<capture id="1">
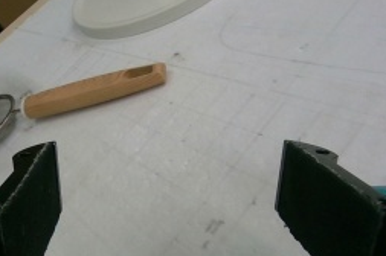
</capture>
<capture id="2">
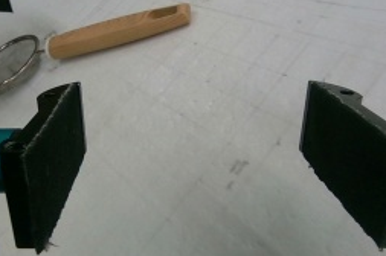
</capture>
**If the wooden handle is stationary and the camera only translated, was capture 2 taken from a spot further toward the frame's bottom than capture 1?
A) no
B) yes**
B

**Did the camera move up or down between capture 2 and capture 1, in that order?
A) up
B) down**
A

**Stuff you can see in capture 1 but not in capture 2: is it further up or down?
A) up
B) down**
A

